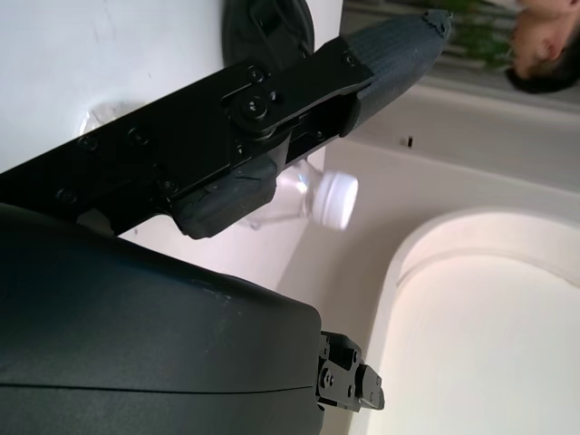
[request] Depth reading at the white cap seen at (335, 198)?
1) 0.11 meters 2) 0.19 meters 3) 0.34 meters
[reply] 2
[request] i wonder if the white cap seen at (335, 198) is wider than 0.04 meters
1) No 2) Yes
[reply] 1
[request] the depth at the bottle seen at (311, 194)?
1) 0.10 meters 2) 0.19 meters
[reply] 2
